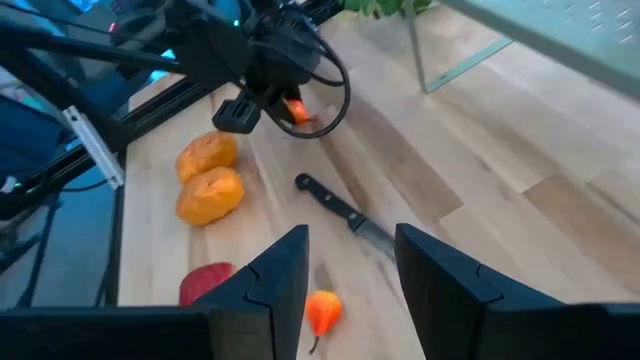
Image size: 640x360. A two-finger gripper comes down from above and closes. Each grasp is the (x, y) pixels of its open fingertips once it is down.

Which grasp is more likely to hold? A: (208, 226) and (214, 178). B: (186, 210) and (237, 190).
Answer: A

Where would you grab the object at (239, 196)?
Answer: [[232, 216], [241, 168]]

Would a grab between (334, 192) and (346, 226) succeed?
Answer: No

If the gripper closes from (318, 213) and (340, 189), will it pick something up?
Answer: Yes

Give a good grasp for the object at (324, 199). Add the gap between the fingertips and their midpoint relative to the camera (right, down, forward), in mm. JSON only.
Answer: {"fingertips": [[326, 221], [350, 194]], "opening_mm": 39, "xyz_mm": [13, 29, 352]}

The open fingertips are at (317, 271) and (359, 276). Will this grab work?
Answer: No

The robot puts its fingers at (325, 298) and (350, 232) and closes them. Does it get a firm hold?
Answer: No

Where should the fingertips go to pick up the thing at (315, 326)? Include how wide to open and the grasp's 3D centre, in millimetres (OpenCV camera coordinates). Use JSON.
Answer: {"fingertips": [[307, 311], [350, 321]], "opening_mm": 43, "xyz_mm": [2, 120, 287]}

